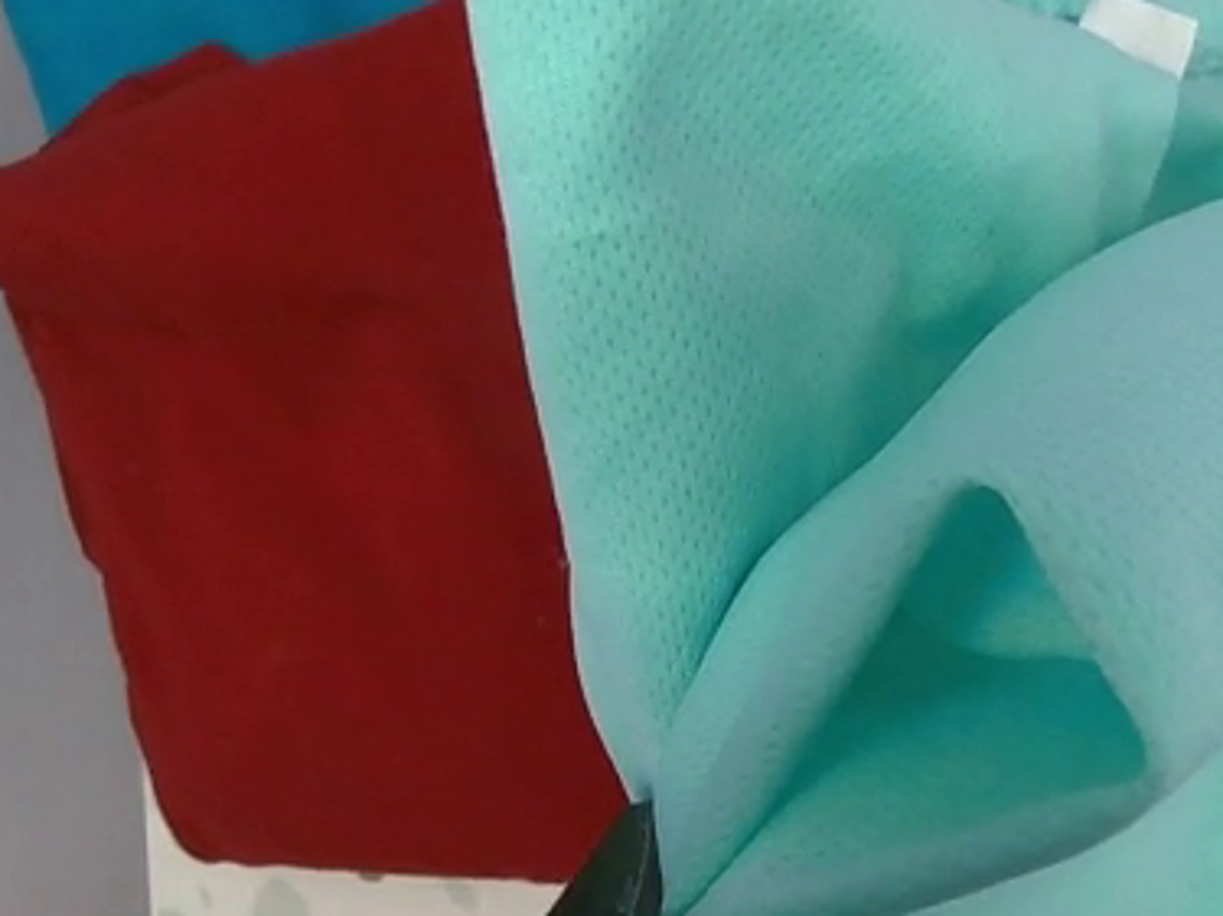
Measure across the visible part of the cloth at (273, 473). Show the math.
Physical span ≈ 20.8 cm
Opposite edges: (188, 60), (355, 868)
Span in the image = sqrt((355 - 188)^2 + (868 - 60)^2) = 825 px
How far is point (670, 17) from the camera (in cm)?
13.3
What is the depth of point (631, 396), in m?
0.130
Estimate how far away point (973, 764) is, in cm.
11.4
